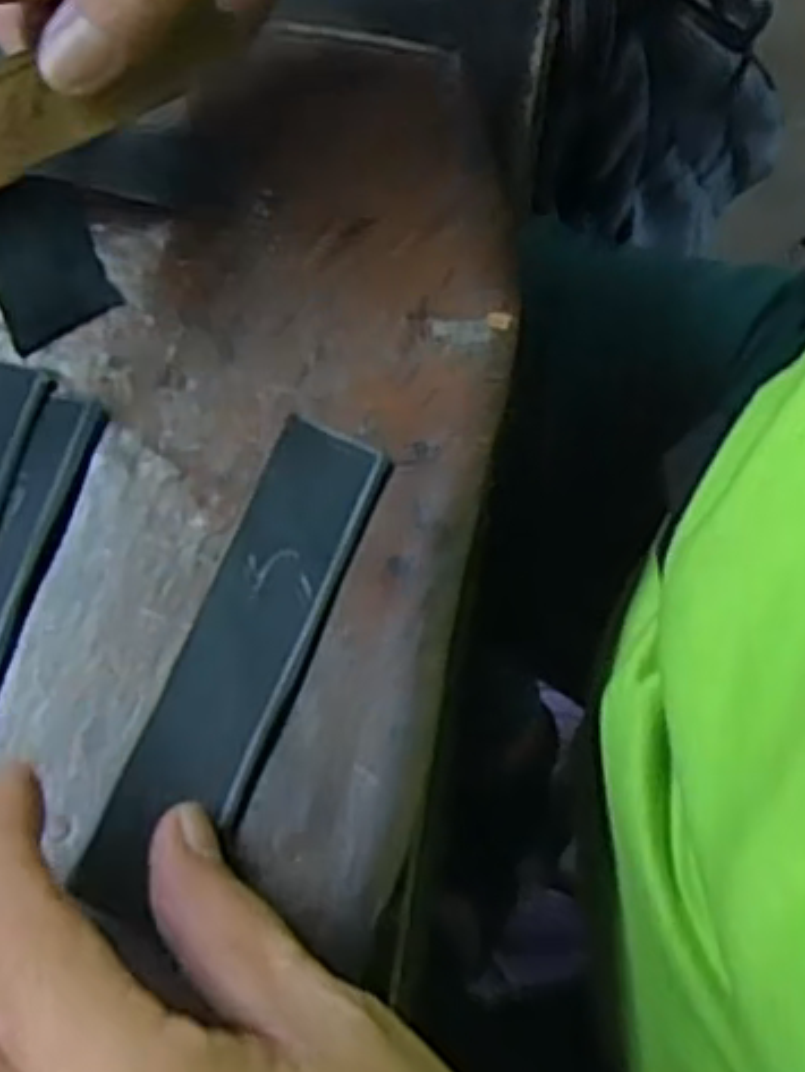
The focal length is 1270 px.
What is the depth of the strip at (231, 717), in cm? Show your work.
Edge pixels: (319, 426), (131, 970)
Actual span ≈ 12.7 cm
Apparent span = sqrt((319 - 131)^2 + (970 - 426)^2) = 576 px
Distance from the camera = focal length * actual span / apparent span = 1270 * 12.7 / 576 = 28.0 cm
